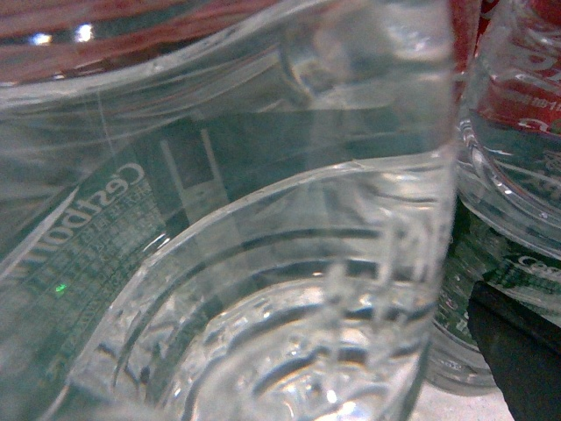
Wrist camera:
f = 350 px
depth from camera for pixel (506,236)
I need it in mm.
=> About 89 millimeters.
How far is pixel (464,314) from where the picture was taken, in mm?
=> Depth: 93 millimeters.
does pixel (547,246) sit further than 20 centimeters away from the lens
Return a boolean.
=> False
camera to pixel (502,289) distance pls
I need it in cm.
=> I'd estimate 9.8 centimeters.
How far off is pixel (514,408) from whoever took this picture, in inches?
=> Pixel (514,408) sits about 3.2 inches away.
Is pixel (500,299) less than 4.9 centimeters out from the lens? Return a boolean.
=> False
